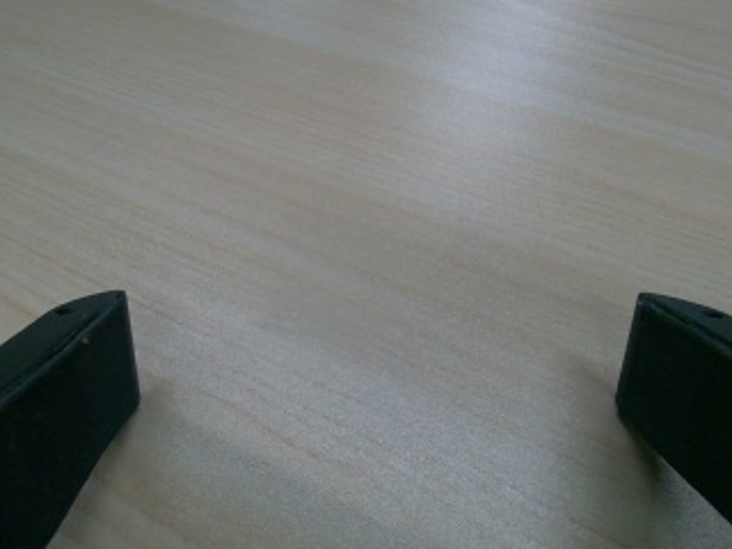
- How far does the camera sit from the spot at pixel (399,200) (centimeters)? Answer in a sentence.
- The depth is 12.7 centimeters.
- How far does the camera sit from the spot at pixel (90,399) (centimeters)? Answer in a sentence.
- That's 6.6 centimeters.
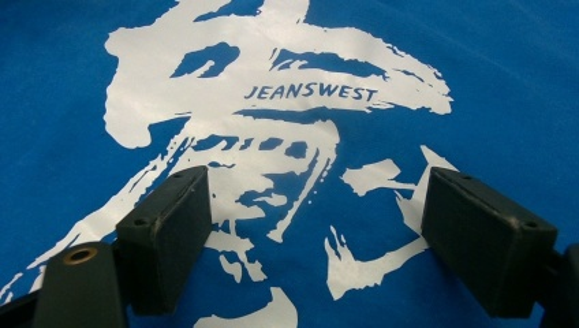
- How far does the camera sit from the spot at pixel (160,171) (centimeters)? Answer in a sentence.
- The depth is 11.8 centimeters.
- How far does the camera sit from the spot at pixel (471,192) (centimeters)? Answer in a sentence.
- That's 7.8 centimeters.
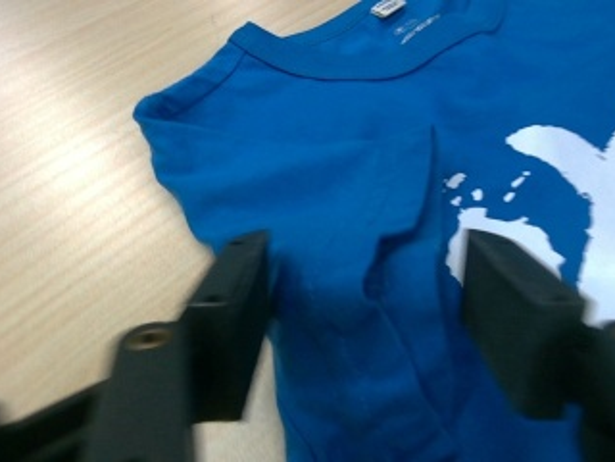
- How far does the camera sit from the spot at pixel (531,52) (centimeters)? Answer in a sentence.
- The depth is 17.7 centimeters.
- How far does the camera sit from the spot at pixel (525,170) (centimeters)? Answer in a sentence.
- That's 13.2 centimeters.
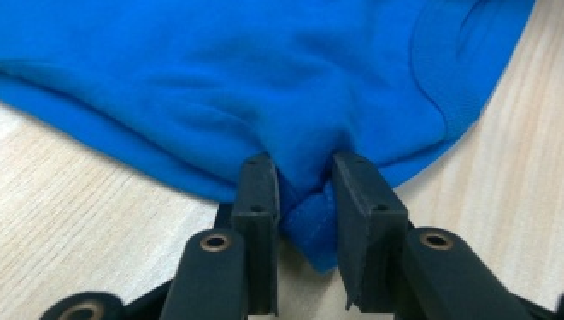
- How far does the camera sit from the spot at pixel (139,171) (centimeters)? Answer in a sentence.
- The depth is 10.8 centimeters.
- How far does the camera sit from the spot at pixel (482,57) (centimeters)? Answer in a sentence.
- That's 14.5 centimeters.
